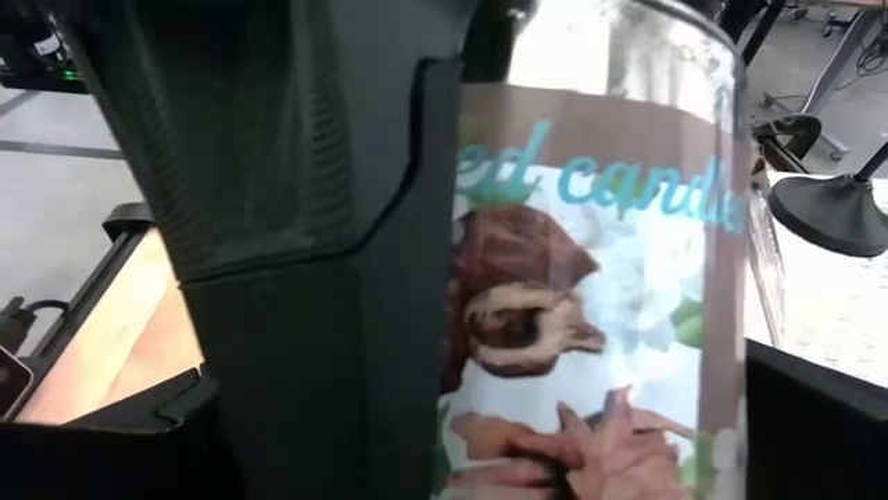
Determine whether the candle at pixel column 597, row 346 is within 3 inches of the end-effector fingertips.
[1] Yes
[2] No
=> 1
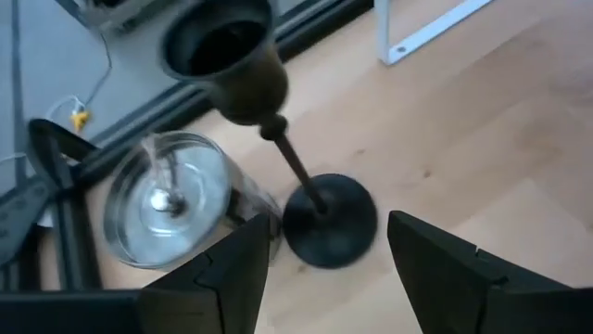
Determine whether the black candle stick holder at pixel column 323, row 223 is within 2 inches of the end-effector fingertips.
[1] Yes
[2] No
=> 2
